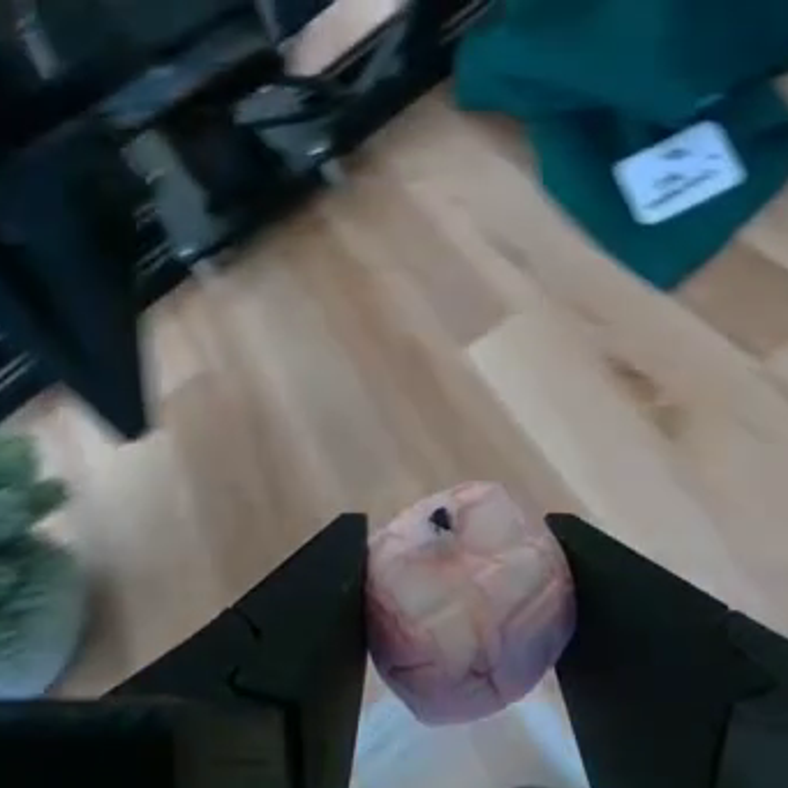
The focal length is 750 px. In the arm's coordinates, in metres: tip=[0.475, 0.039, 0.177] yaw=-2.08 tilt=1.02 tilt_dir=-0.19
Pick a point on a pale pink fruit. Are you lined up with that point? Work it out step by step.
Pale pink fruit: at (470, 588)
Where the gripper would land if lowered vertically: (470, 553)
Gap right in the image: about 0.007 m
Gap up in the image: about -0.012 m
Image right, in the arm's axes = (cos(yaw), sin(yaw)) = (cos(-2.08), sin(-2.08)) = (-0.487, -0.873)
Image up, in the arm's axes = (-sin(yaw), cos(yaw)) = (0.873, -0.487)
Move = gap right * image right + gap up * image up = 0.007 * (-0.487, -0.873) + (-0.012) * (0.873, -0.487) = (-0.014, 0.000) m
Target = tip + move = (0.475, 0.039) + (-0.014, 0.000) = (0.461, 0.039) m
Length of the move = sqrt((-0.014)^2 + 0.000^2) = 0.014 m
Lined up (within 0.02 m)? 0.014 < 0.02, so yes
